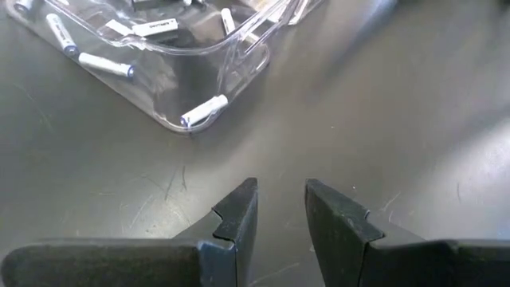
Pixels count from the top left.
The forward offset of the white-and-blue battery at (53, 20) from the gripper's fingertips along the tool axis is 0.16 meters.
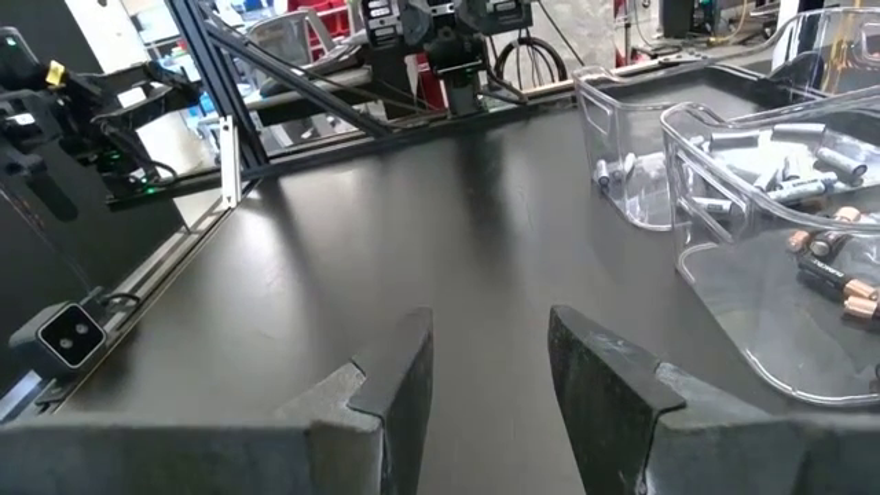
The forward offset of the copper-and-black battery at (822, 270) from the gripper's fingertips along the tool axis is 0.09 meters.
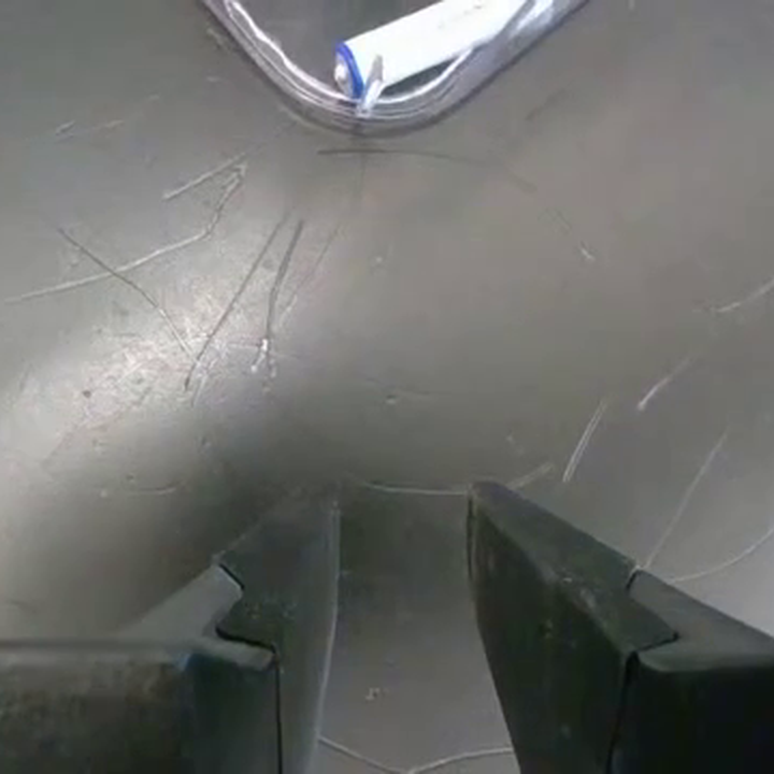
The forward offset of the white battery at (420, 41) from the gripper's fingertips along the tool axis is 0.06 meters.
